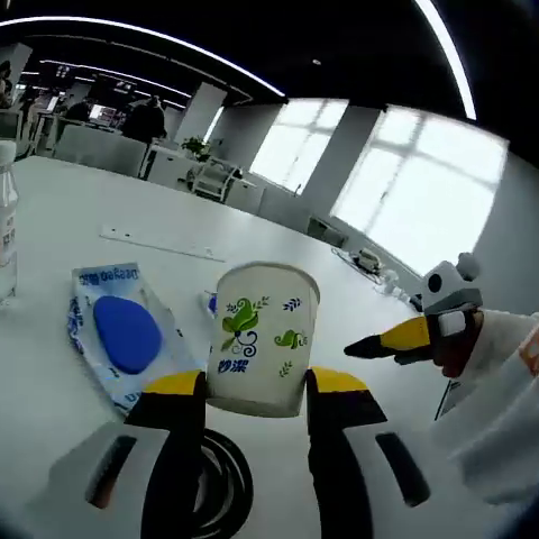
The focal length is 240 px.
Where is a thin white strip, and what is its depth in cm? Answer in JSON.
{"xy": [247, 73], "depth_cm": 315.9}
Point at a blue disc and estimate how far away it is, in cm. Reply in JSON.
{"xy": [130, 336], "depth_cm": 22.6}
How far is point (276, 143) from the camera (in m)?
3.953
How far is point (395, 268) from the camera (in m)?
2.116
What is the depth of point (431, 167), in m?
1.847
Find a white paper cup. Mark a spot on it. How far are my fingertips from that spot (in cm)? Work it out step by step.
Where the fingertips would meet: at (251, 358), depth ~ 12.4 cm
White paper cup: at (267, 300), depth ~ 11.4 cm
Ahead = object depth - fingertip depth = 11.4 - 12.4 = -1.0 cm
Right of the fingertips ~ 0.8 cm
Down from the fingertips ~ -3.4 cm
Straight-line distance = sqrt(ahead**2 + right**2 + down**2) = sqrt((-1.0)**2 + 0.8**2 + (-3.4)**2) = 3.6 cm
